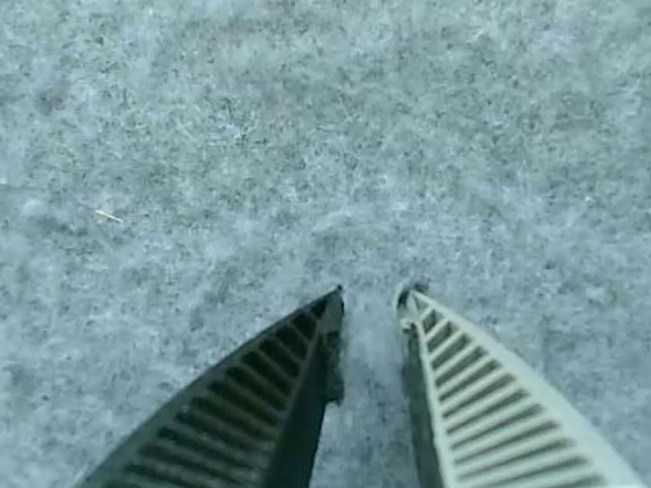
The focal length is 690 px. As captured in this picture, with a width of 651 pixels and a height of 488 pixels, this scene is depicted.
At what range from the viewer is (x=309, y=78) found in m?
0.142

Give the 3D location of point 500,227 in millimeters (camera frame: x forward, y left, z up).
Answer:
(132, -34, 3)

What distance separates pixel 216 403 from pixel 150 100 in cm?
7.5

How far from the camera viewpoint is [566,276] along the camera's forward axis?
0.129 metres

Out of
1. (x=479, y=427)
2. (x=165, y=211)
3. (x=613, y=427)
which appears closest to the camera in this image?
(x=479, y=427)

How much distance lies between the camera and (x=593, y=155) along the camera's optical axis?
0.128 meters

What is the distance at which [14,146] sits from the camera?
158mm

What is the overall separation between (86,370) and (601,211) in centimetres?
11.1

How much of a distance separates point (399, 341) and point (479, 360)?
30 mm

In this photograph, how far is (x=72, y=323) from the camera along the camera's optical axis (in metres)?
0.153

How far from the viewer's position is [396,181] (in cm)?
13.7

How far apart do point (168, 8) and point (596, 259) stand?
0.338ft

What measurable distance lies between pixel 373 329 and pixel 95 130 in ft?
0.245

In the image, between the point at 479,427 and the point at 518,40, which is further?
the point at 518,40

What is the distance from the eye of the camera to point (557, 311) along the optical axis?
130 millimetres

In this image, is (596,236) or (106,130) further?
(106,130)

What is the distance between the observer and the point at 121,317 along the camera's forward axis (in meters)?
0.151

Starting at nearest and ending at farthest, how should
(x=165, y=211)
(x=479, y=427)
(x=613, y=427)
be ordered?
(x=479, y=427) → (x=613, y=427) → (x=165, y=211)

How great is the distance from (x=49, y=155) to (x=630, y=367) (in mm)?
128

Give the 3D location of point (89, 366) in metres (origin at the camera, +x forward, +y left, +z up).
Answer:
(0.152, 0.050, -0.026)

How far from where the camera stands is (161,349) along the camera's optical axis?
0.487ft

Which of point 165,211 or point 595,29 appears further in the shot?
point 165,211

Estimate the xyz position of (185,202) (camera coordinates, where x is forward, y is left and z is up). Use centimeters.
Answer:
(14.8, 3.0, 0.9)
